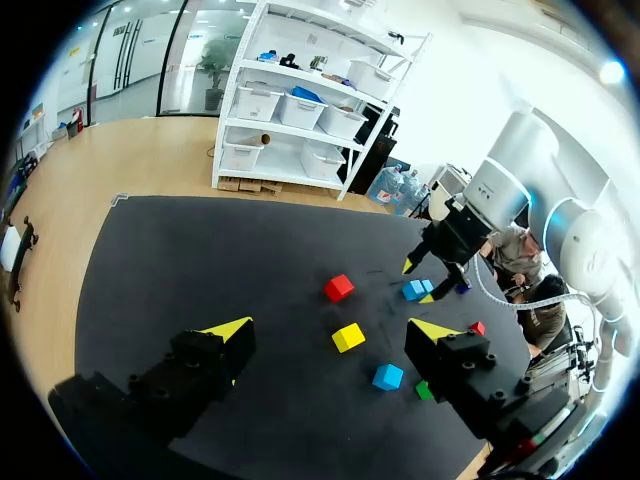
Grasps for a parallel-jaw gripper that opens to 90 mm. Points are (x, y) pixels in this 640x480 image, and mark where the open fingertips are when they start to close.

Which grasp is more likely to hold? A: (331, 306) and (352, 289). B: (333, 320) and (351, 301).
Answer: A

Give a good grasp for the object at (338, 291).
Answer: [[324, 274], [347, 311]]

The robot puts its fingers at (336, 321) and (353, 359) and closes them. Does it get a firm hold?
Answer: Yes

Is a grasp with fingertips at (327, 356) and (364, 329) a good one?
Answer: Yes

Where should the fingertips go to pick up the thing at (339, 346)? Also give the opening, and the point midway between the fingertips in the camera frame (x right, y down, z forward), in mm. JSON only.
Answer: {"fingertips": [[325, 351], [363, 329]], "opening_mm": 77, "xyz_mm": [24, 140, 286]}

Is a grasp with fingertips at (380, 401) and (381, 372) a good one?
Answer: No

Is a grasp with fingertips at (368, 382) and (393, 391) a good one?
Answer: Yes

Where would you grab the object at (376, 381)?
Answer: [[368, 377], [392, 395]]

